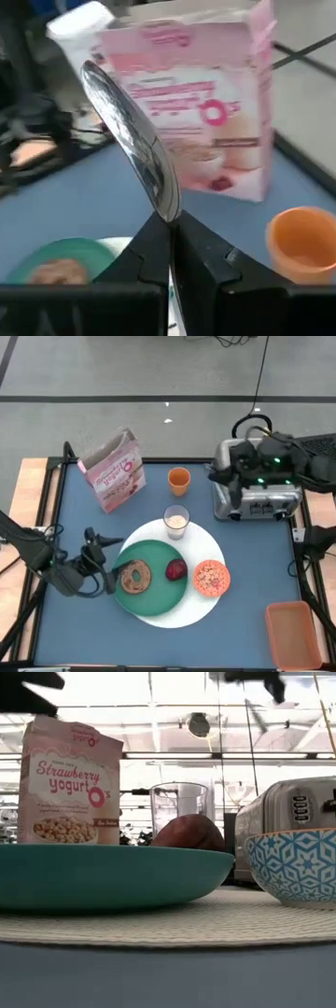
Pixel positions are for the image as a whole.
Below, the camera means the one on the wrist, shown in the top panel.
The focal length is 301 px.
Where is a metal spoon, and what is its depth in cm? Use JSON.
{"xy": [129, 140], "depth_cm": 9.6}
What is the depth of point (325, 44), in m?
2.056
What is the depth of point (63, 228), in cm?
57.9
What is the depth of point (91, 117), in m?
0.765
